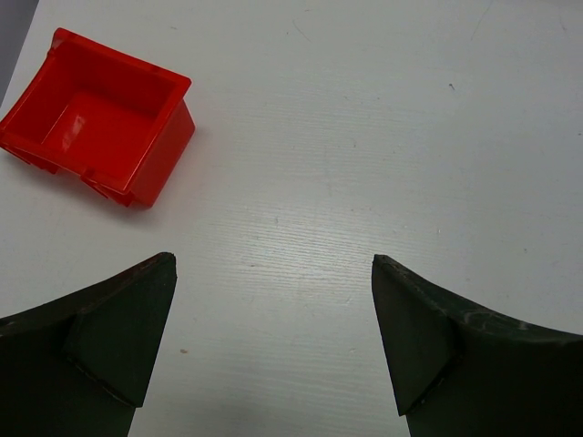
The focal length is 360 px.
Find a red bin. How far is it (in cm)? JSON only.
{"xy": [101, 128], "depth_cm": 38.9}
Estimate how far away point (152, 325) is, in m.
0.12
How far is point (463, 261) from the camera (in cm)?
35.7
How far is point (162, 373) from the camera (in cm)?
32.6
